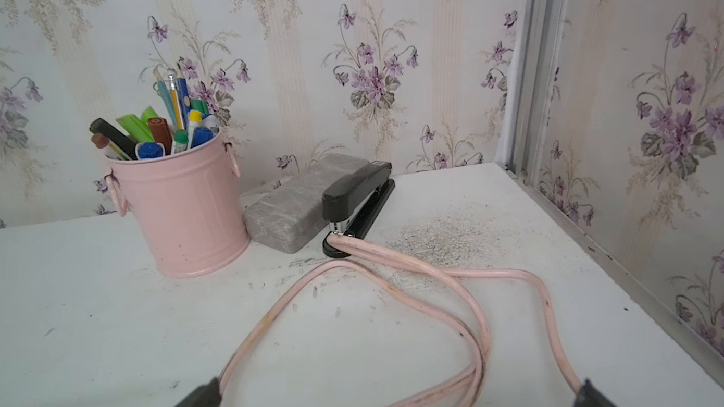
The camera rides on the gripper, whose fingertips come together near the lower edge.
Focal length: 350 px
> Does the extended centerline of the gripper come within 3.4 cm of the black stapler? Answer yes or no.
no
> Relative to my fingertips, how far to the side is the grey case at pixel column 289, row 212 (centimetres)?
10.6 cm to the left
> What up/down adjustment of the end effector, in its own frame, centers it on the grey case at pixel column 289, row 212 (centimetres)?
7.8 cm down
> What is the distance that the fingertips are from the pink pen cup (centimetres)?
about 28.7 cm
